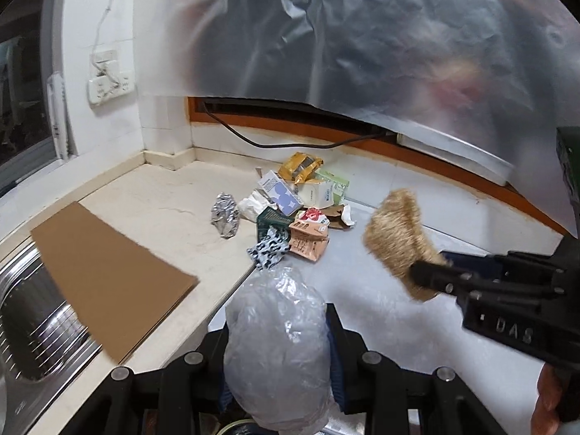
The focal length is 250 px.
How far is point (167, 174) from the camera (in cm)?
61.9
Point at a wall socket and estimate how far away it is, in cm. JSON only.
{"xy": [108, 82], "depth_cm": 44.6}
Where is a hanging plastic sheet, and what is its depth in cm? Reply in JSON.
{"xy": [373, 45], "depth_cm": 30.0}
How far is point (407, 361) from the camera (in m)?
0.255
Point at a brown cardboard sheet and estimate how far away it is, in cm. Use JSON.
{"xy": [110, 267], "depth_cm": 33.4}
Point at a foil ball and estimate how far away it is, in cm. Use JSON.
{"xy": [225, 214], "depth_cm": 39.8}
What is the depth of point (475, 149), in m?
0.316
